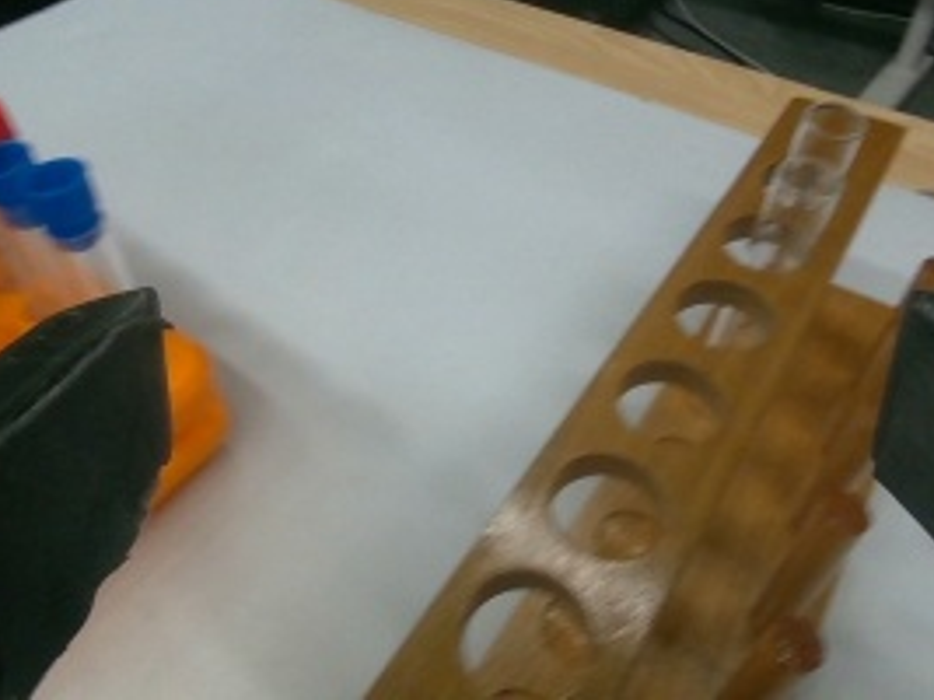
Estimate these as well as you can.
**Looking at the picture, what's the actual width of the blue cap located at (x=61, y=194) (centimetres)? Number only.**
1.5

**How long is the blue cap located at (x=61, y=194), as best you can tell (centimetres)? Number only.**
2.2

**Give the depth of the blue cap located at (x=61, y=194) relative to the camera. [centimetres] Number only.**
17.8

